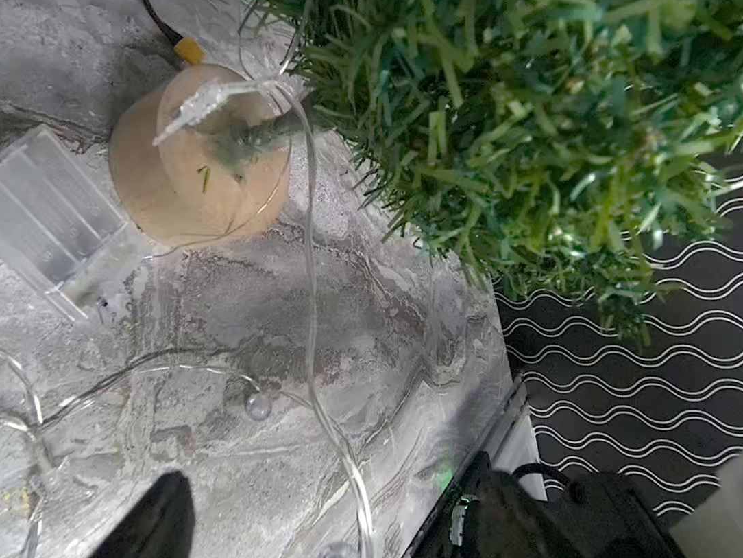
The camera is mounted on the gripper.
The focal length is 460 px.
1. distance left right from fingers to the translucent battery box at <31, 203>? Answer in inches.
left: 5.5 inches
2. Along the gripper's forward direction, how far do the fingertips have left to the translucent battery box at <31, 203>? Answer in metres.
roughly 0.130 metres
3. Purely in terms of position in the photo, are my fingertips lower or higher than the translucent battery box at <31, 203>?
lower
